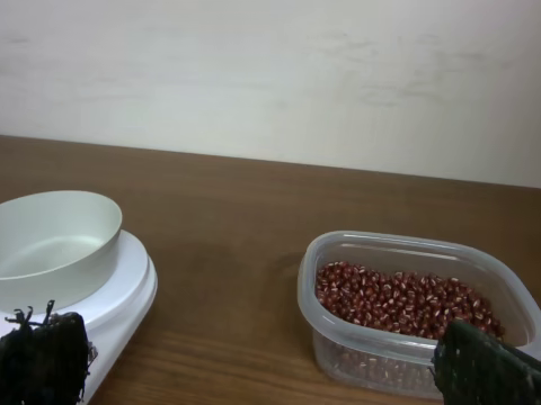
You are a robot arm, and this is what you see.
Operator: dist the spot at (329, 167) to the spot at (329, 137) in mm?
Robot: Best guess: 51 mm.
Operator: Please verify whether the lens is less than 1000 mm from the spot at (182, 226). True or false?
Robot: true
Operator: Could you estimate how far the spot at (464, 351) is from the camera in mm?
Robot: 82 mm from the camera.
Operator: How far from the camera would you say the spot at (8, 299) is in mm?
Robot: The camera is 248 mm from the spot at (8, 299).
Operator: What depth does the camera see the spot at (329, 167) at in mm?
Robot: Maybe 623 mm.
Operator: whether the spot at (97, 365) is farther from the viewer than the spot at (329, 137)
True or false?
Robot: false
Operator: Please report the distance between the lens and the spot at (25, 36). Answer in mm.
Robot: The camera is 596 mm from the spot at (25, 36).
